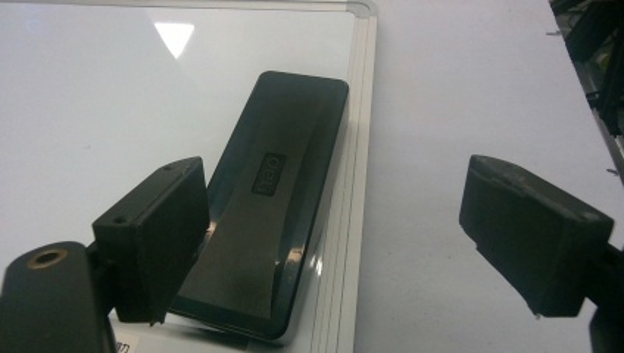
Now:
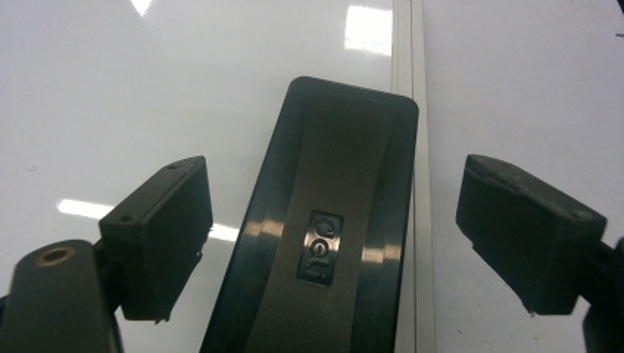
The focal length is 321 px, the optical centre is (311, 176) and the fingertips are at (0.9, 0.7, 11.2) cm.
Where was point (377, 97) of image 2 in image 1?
[318, 81]
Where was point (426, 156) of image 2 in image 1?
[366, 131]
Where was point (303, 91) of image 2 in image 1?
[266, 82]
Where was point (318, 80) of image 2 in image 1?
[279, 72]
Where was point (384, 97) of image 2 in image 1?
[324, 81]
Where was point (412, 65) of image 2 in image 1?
[364, 63]
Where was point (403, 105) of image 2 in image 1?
[337, 85]
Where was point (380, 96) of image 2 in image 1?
[320, 80]
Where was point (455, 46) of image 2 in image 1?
[406, 49]
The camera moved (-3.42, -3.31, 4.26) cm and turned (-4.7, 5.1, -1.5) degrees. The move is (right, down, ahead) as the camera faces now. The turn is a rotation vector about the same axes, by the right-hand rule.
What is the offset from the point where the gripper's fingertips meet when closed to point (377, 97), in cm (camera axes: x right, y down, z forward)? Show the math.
Match in image 1: (318, 81)
Lens distortion: small
Corrected for the turn = (318, 81) rotated by (4.7, -5.1, 1.5) degrees = (292, 51)
Parallax in x = 292 − 377 = -85 px
Pixels from centre = 292 − 311 = -19 px
Depth = (focal length × move right − pixels from centre × move ahead) ÷ parallax = (321 × (-3.42) − (-19) × 4.26) ÷ (-85) = (-1097.82 − (-80.94)) ÷ (-85) = -1016.88 ÷ (-85) = 12.0 cm
Right of the camera = (x − centre x) × depth ÷ focal length = (377 − 311) × 12.0 ÷ 321 = 2.5 cm
Down from the camera = (y − centre y) × depth ÷ focal length = (97 − 176) × 12.0 ÷ 321 = -3.0 cm
From the fingertips = (right, down, depth) − fingertips = (2.5, -3.0, 12.0) − (0.9, 0.7, 11.2) = (1.6, -3.7, 0.8) cm
Between the fingers? no
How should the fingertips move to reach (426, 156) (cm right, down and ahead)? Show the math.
Match in image 1: (366, 131)
Lens distortion: small
Corrected for the turn = (366, 131) rotated by (4.7, -5.1, 1.5) degrees = (339, 106)
Parallax in x = 339 − 426 = -87 px
Pixels from centre = 339 − 311 = 28 px
Depth = (focal length × move right − pixels from centre × move ahead) ÷ parallax = (321 × (-3.42) − 28 × 4.26) ÷ (-87) = (-1097.82 − 119.28) ÷ (-87) = -1217.1 ÷ (-87) = 14.0 cm
Right of the camera = (x − centre x) × depth ÷ focal length = (426 − 311) × 14.0 ÷ 321 = 5.0 cm
Down from the camera = (y − centre y) × depth ÷ focal length = (156 − 176) × 14.0 ÷ 321 = -0.9 cm
From the fingertips = (right, down, depth) − fingertips = (5.0, -0.9, 14.0) − (0.9, 0.7, 11.2) = (4.1, -1.6, 2.8) cm
Between the fingers? no
